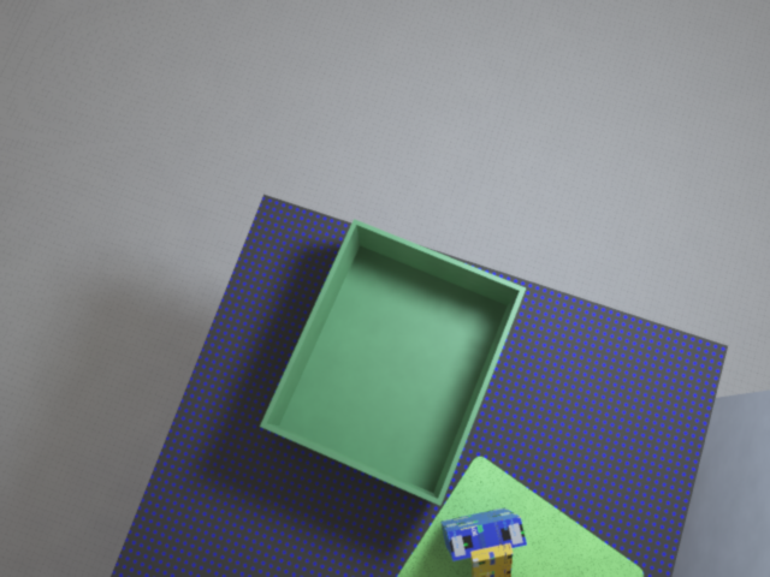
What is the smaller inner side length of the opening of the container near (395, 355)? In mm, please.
Approximately 281 millimeters.
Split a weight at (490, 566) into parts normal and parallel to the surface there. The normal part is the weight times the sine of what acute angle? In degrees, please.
Approximately 29°.
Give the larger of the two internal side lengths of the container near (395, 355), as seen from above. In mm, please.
Approximately 343 millimeters.
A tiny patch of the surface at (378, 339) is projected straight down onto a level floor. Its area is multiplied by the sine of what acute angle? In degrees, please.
Approximately 90°.
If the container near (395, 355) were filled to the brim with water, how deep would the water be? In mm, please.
Approximately 125 millimeters.
